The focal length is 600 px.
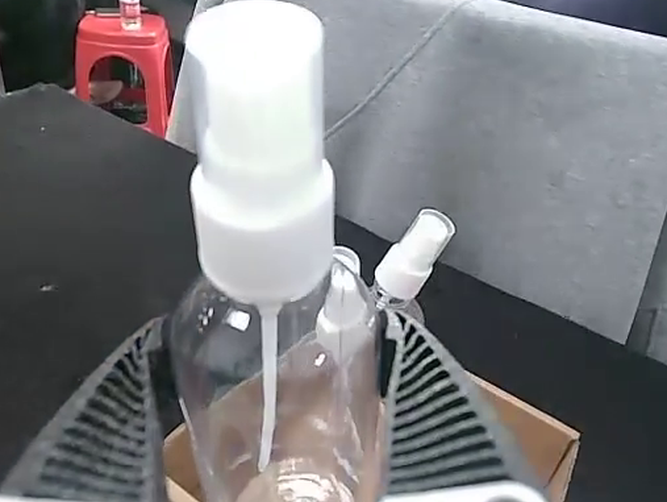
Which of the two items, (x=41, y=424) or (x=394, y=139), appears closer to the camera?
(x=41, y=424)

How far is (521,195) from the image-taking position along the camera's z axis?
1.637 ft

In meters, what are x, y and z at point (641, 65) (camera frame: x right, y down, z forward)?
(0.222, -0.135, 0.439)

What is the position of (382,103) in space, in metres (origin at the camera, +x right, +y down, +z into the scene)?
(0.045, -0.137, 0.554)

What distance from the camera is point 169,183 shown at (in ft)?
1.733

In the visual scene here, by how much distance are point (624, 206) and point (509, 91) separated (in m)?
0.126

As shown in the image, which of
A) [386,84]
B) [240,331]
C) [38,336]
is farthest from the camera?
[386,84]

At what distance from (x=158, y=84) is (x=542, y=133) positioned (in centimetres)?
142.4

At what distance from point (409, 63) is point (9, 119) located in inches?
15.80

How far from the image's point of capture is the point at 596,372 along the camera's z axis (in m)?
0.405

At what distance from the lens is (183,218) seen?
0.491 m

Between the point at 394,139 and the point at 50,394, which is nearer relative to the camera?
the point at 50,394

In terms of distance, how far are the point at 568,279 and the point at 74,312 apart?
36.9 centimetres

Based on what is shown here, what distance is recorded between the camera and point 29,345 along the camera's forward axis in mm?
369

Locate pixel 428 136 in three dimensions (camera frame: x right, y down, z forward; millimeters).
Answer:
(86, -104, 541)

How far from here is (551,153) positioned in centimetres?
47.9

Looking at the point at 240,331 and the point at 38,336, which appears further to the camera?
the point at 38,336

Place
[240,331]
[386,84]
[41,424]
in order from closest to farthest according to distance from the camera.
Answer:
[240,331] < [41,424] < [386,84]

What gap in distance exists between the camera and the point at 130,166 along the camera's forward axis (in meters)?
0.545

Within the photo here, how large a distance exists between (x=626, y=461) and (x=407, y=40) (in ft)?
1.198

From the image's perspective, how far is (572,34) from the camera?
46.1 cm

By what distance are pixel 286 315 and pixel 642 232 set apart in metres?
0.418

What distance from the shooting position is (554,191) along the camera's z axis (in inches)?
18.94
